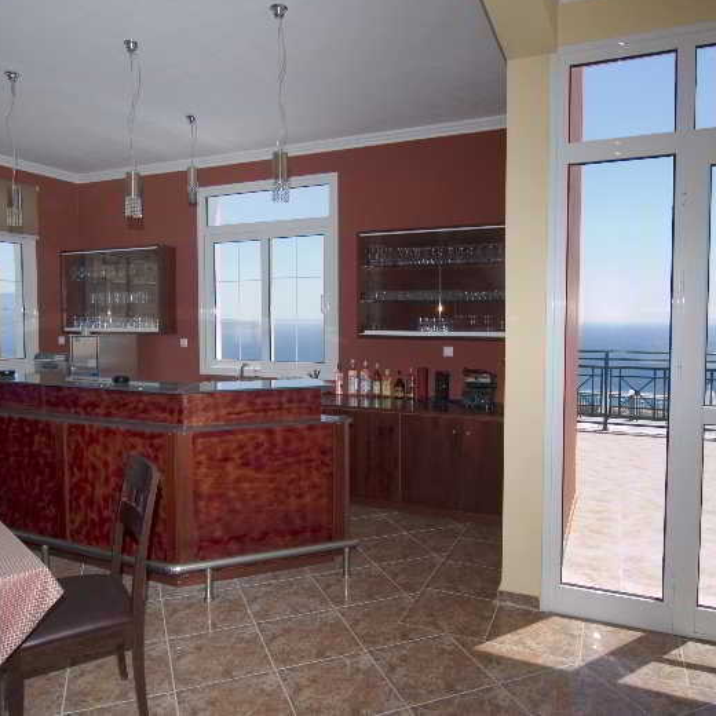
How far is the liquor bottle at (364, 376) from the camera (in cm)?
487.7
